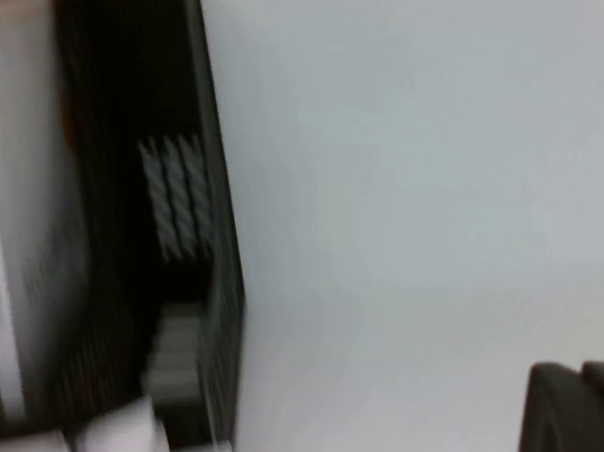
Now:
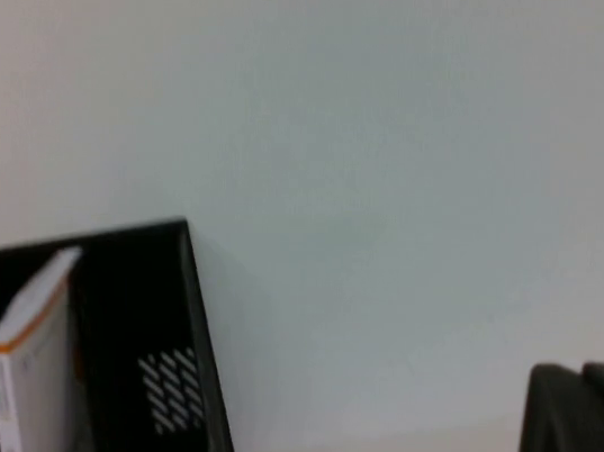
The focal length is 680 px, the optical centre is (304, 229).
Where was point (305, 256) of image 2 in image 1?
[326, 42]
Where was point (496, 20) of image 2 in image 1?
out of view
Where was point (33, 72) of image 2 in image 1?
out of view
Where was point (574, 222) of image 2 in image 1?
out of view
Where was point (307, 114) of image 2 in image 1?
out of view
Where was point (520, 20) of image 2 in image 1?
out of view
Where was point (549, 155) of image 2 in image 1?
out of view
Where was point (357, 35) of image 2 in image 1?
out of view
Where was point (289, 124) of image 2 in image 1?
out of view
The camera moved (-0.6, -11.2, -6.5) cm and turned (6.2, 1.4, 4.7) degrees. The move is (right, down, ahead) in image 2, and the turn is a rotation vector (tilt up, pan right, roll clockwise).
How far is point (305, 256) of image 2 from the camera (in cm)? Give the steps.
Same point in image 1: (326, 42)
Lens distortion: small
Without the rotation = (326, 42) rotated by (-6.2, -1.4, -4.7) degrees = (297, 119)
Shift in y = 119 - 256 = -137 px
Pixels from centre = 119 - 229 = -110 px
Depth = (focal length · move down - pixels from centre · move ahead) / shift = (680 · (-11.2) - (-110) · (-6.5)) / (-137) = (-7616 - 715) / (-137) = -8331 / (-137) = 60.8 cm
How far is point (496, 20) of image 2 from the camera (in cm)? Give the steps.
Same point in image 1: out of view, so can't triangulate
Depth by eye ≈ 55.8 cm
